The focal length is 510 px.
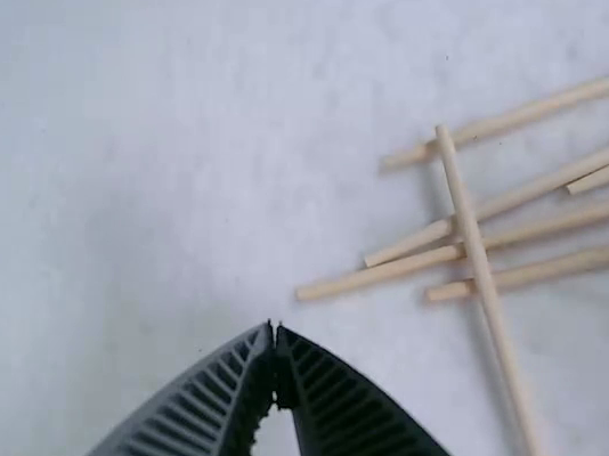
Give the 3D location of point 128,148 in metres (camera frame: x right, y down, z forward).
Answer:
(-0.073, -0.033, 0.214)

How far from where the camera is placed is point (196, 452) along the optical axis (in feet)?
0.285

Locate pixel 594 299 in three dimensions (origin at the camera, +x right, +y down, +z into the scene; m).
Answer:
(0.084, 0.021, 0.149)

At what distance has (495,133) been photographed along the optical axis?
6.80 inches

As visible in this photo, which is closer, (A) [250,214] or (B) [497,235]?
(B) [497,235]

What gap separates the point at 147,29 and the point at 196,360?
0.475 ft

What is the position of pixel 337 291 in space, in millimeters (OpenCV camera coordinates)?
(11, 21, 172)

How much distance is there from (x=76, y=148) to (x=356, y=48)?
0.124 metres

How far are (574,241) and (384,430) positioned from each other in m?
0.097

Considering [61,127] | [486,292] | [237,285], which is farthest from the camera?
[61,127]

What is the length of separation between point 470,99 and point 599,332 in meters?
0.084

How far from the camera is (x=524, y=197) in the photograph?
0.533 feet

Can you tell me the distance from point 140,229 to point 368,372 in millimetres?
104

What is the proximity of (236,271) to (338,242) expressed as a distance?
0.039m

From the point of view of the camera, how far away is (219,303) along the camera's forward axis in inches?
7.28

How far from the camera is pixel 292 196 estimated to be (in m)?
0.188

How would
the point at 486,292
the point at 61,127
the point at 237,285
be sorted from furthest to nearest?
1. the point at 61,127
2. the point at 237,285
3. the point at 486,292

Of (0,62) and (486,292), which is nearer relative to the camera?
(486,292)

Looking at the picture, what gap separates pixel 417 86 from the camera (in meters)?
0.185

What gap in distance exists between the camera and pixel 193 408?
9.7cm

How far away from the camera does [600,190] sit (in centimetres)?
15.7

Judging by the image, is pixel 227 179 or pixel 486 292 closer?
pixel 486 292

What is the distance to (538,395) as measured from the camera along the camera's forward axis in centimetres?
14.8
